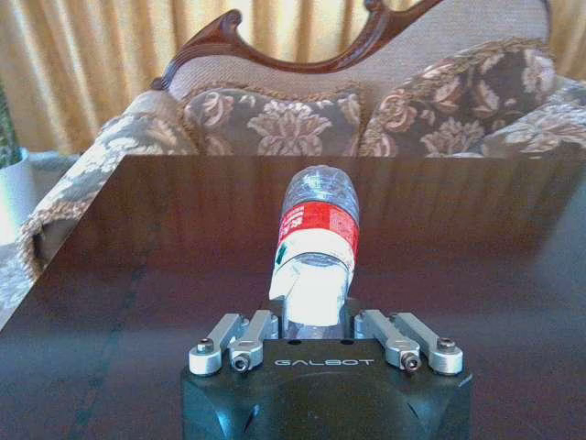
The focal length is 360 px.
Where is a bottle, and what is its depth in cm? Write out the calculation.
Position in the image: (318, 231)
Edge pixels: (277, 247), (354, 258)
Size in the image = √((354 - 277)² + (258 - 247)²) = 78 px
True size ≈ 5.1 cm
Distance from the camera = focal length × true size / size in the image = 360 × 5.1 / 78 = 23.5 cm
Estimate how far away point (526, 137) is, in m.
1.217
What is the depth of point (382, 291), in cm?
28.9
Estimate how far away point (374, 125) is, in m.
1.426
